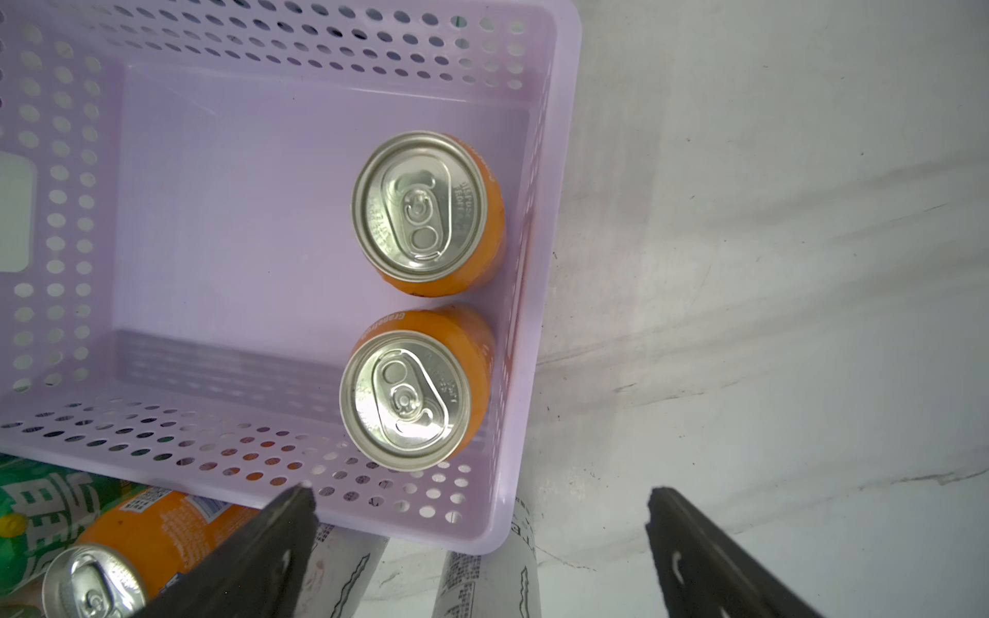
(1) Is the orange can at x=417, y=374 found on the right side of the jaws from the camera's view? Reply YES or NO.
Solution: NO.
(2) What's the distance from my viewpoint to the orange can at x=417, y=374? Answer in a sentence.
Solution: From the lens, the orange can at x=417, y=374 is about 5.5 inches away.
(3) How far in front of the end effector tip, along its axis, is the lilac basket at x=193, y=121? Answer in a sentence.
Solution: For the fingertips to be even with the lilac basket at x=193, y=121, the arm must advance 8.8 inches.
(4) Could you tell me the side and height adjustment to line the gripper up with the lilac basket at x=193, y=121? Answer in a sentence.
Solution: In the plane normal to the approach direction, the tool must move to align with the lilac basket at x=193, y=121 by 8.5 inches to the left and 3.5 inches up.
